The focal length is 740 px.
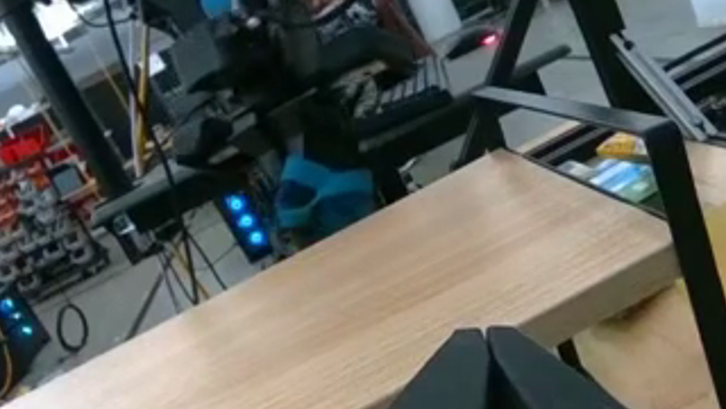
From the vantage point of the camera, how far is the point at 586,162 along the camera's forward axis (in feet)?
2.39

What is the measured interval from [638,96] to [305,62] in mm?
391

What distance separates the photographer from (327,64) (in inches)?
19.77

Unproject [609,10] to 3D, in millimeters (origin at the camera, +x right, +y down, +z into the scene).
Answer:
(246, -193, 719)

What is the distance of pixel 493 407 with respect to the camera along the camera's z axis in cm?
8.6

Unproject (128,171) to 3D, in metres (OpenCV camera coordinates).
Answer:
(-0.365, -0.051, 1.183)

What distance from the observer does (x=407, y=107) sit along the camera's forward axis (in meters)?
1.09

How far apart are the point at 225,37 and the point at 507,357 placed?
1.399 feet

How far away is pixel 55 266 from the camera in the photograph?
4.34m

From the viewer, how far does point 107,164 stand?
1.15 metres

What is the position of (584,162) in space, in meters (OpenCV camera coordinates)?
(0.225, -0.043, 0.733)

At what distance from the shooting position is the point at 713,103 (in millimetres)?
751

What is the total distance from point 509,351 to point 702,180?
0.57 meters

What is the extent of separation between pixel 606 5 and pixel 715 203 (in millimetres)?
260

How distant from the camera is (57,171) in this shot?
4.31 metres

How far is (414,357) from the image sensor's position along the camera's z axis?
22.4cm
